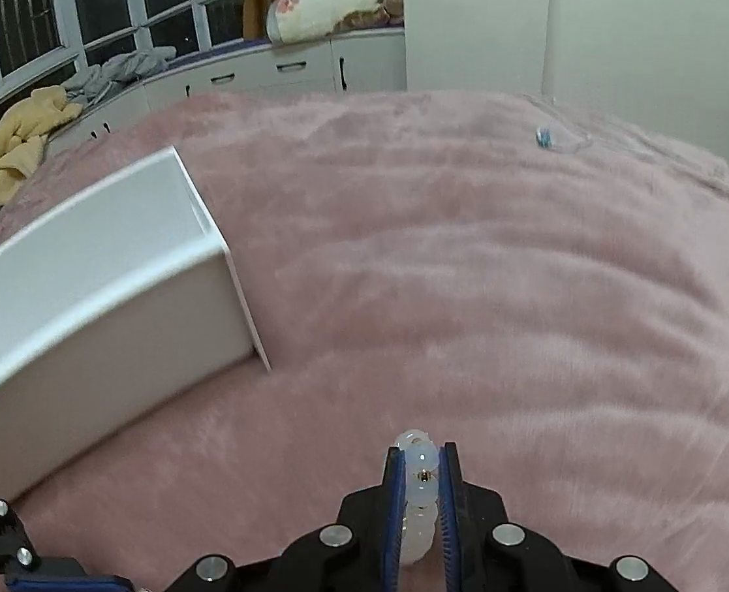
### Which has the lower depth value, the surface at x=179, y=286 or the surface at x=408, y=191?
the surface at x=179, y=286

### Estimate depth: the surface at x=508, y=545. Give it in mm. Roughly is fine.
about 66 millimeters

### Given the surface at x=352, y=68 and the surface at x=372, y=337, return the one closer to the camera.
the surface at x=372, y=337

